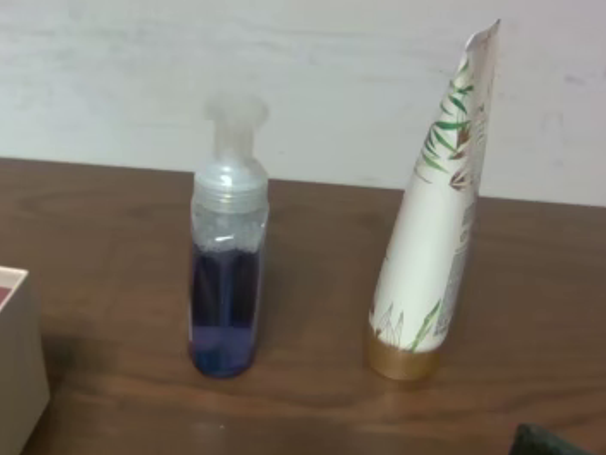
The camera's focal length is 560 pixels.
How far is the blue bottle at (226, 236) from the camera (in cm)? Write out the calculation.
Physical span ≈ 4.0 cm
Edges: (193, 235), (263, 238)
Span in the image = √((263 − 193)² + (238 − 235)²) = 70 px
Distance = focal length × physical span / span in the image = 560 × 4.0 / 70 = 32.0 cm
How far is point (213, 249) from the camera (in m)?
0.307
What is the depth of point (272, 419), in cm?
32.5
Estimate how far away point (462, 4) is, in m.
0.505
